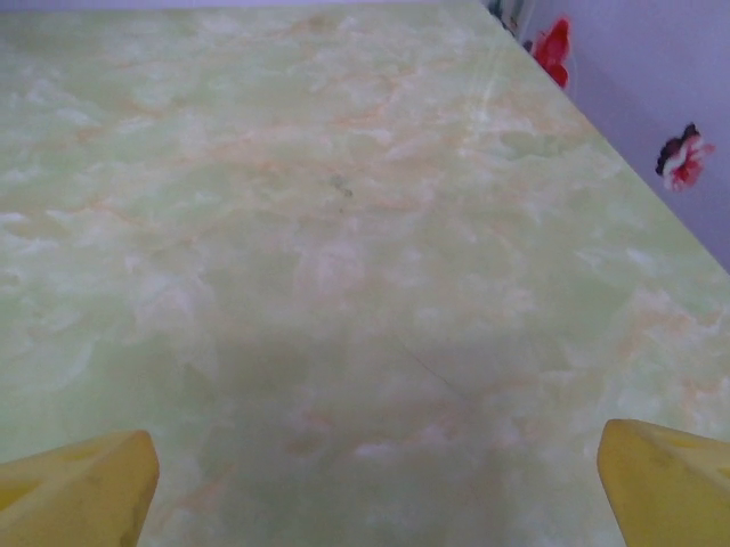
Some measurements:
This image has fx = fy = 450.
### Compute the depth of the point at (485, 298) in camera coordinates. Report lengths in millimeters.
Around 208 millimeters.

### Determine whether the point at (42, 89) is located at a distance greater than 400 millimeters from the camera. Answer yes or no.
No.

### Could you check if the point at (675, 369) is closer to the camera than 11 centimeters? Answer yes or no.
No.

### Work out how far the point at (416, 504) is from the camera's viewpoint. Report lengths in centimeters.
Around 15.3 centimeters.

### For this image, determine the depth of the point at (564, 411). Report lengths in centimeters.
Around 17.8 centimeters.

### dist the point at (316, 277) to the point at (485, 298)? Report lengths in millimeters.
Around 79 millimeters.

